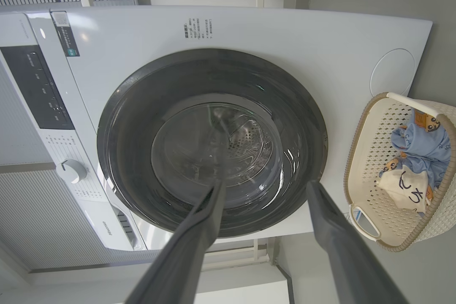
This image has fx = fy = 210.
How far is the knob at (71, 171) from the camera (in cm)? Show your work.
Actual size ≈ 5.0 cm
Opposite edges: (64, 160), (78, 181)
Size in pixels = √((78 − 64)² + (181 − 160)²) = 25 px
Depth = focal length × actual size ÷ size in pixels = 210 × 5.0 ÷ 25 = 42.0 cm
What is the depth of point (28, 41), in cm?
30.9
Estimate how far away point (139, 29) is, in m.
0.32
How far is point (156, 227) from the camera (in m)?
0.55
